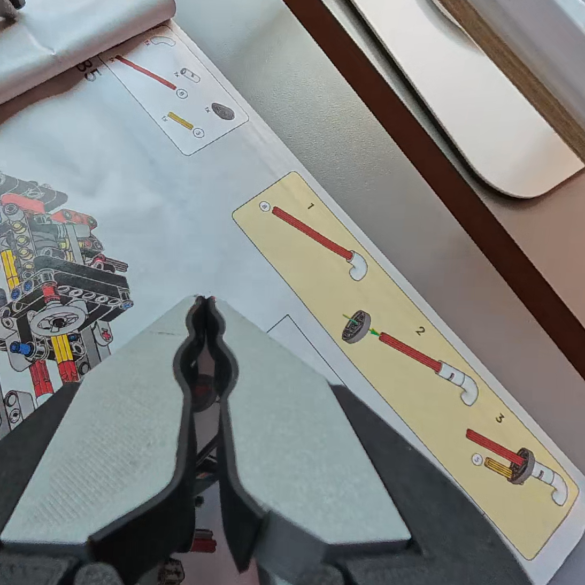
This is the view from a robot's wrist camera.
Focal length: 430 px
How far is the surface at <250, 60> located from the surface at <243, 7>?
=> Approx. 29 mm
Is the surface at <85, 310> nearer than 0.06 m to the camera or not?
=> No
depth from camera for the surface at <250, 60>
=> Approx. 206 mm
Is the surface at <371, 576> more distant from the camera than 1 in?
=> Yes
